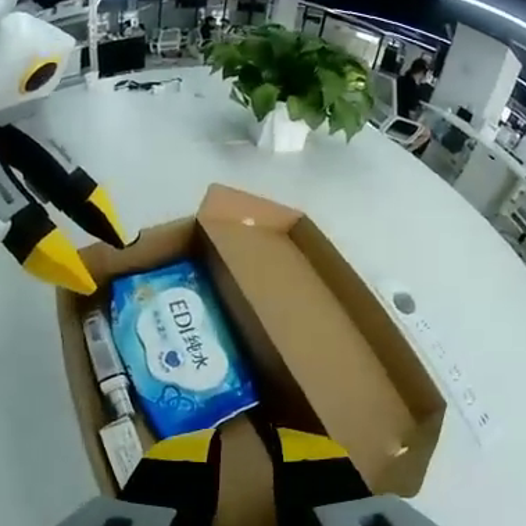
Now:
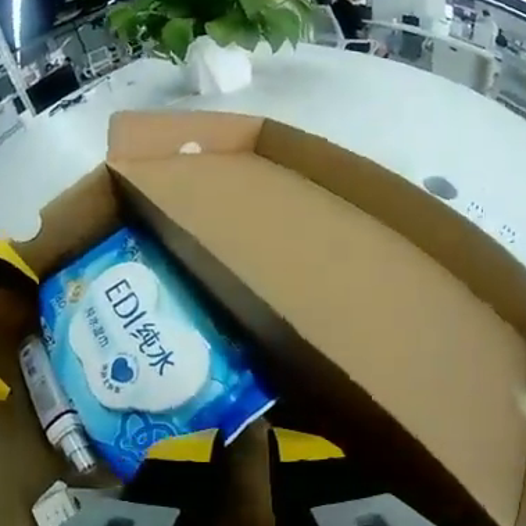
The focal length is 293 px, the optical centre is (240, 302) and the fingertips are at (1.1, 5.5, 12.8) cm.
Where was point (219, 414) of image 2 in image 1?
[226, 401]
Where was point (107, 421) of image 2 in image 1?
[153, 386]
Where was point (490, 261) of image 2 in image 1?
[407, 366]
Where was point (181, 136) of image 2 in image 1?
[246, 212]
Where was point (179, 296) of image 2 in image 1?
[218, 324]
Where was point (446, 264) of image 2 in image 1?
[378, 355]
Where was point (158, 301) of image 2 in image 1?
[203, 323]
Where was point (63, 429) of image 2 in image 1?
[115, 384]
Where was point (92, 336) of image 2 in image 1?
[156, 330]
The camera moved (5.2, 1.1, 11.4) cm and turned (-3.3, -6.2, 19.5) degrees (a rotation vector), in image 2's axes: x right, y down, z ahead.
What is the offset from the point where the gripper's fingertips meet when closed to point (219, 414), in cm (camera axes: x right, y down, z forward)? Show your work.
Match in image 1: (226, 401)
Lens distortion: small
Without the rotation = (226, 401) rotated by (3.3, 6.2, -19.5) degrees = (288, 377)
Disparity in x = 288 − 219 = 69 px
Pixels from centre = 288 − 240 = 48 px
Depth = (focal length × move right − pixels from centre × move ahead) ÷ disparity = (293 × 5.2 − 48 × 11.4) ÷ 69 = (1523.6 − 547.2) ÷ 69 = 976.4 ÷ 69 = 14.2 cm
Right of the camera ≈ -1.0 cm
Down from the camera ≈ 5.7 cm
Offset = (right, down, depth) − fingertips = (-1.0, 5.7, 14.2) − (1.1, 5.5, 12.8) = (-2.1, 0.2, 1.4) cm
Is that point where the fingertips would close? maybe
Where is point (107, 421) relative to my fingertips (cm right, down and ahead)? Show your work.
Match in image 1: (153, 386)
Lens distortion: too large to triangulate
Depth ≈ 14.5 cm
Right of the camera ≈ -7.6 cm
Down from the camera ≈ 6.8 cm
Offset = (right, down, depth) − fingertips = (-7.6, 6.8, 14.5) − (1.1, 5.5, 12.8) = (-8.7, 1.3, 1.7) cm
Is that point where the fingertips would close? no
